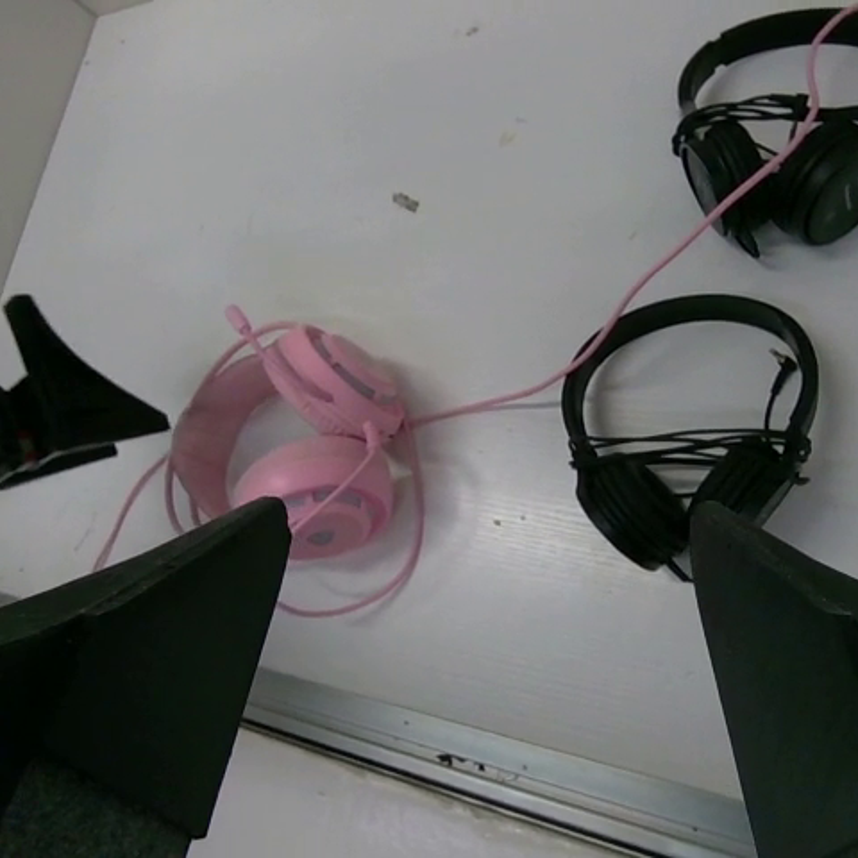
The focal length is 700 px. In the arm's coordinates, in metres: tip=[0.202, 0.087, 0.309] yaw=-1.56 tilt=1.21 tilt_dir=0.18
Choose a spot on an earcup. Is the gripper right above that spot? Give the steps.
Earcup: pixel (832, 183)
Where the gripper would land: (721, 595)
Gap right in the image ≈ 0.088 m
Gap up in the image ≈ 0.219 m
Image right, in the arm's axes = (cos(yaw), sin(yaw)) = (cos(-1.56), sin(-1.56)) = (0.011, -1.000)
Image up, in the arm's axes = (-sin(yaw), cos(yaw)) = (1.000, 0.011)
Move = gap right × image right + gap up × image up = 0.088 × (0.011, -1.000) + 0.219 × (1.000, 0.011) = (0.220, -0.086) m
Goal = tip + move = (0.202, 0.087) + (0.220, -0.086) = (0.422, 0.001) m
Length of the move = √(0.220² + (-0.086)²) = 0.236 m
Lined up (within 0.02 m)? 0.236 ≥ 0.02, so no
